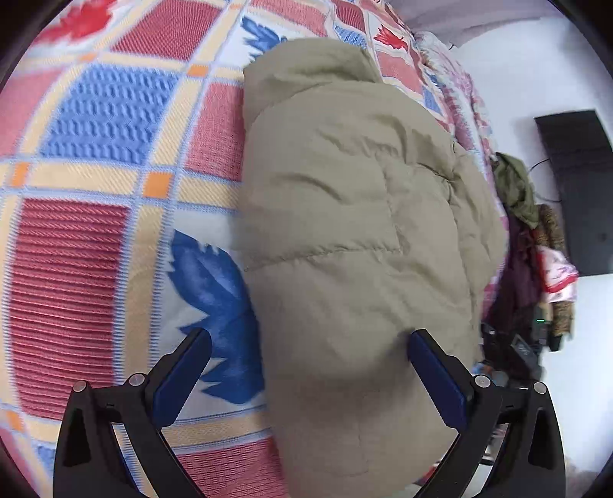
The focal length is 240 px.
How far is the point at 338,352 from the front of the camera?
113mm

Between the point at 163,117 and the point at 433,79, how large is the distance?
32.28 inches

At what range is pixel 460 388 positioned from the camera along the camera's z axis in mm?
60

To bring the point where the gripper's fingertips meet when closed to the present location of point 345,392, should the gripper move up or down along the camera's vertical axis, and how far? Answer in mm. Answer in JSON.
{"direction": "down", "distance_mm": 37}

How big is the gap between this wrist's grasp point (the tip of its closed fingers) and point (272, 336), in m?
0.02

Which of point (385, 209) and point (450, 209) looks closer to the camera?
point (385, 209)

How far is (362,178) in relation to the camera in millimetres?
119

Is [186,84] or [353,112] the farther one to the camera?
[186,84]

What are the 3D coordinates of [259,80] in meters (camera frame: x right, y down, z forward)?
(-0.036, -0.137, 0.136)

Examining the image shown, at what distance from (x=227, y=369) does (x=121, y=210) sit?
5.23 inches

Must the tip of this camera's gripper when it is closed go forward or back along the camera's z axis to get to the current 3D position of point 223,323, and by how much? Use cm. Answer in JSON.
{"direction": "forward", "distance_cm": 2.6}

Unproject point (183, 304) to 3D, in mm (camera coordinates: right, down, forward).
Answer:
(-83, 28, 140)

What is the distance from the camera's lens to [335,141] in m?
0.12

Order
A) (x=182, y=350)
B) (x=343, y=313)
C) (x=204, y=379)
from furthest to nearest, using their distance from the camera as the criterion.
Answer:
(x=204, y=379) → (x=343, y=313) → (x=182, y=350)

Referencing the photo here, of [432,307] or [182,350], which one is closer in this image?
[182,350]

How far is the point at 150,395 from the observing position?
0.06 meters

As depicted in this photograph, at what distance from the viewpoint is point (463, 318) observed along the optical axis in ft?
0.46

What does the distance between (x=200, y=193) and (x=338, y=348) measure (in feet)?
0.45

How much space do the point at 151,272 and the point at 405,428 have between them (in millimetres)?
190

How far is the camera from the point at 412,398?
114mm

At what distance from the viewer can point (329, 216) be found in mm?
117

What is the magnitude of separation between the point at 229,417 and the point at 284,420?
0.148 ft

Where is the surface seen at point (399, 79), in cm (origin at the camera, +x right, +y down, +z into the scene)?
(19.1, -38.6, 36.0)

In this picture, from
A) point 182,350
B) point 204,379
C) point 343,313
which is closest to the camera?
point 182,350

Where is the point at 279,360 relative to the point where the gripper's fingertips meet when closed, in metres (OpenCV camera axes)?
(-0.017, 0.023, 0.001)

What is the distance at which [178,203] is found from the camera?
14.1 centimetres
